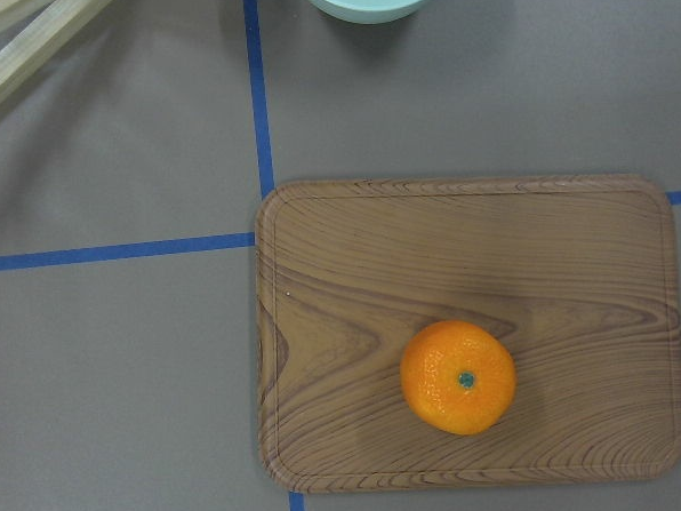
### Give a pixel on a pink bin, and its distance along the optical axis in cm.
I can't find the pink bin in this picture.

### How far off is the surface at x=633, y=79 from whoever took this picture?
40.6 cm, roughly.

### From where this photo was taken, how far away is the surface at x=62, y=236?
About 38.1 cm from the camera.

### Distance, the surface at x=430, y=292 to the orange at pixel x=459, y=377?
About 7.3 cm, straight-line.

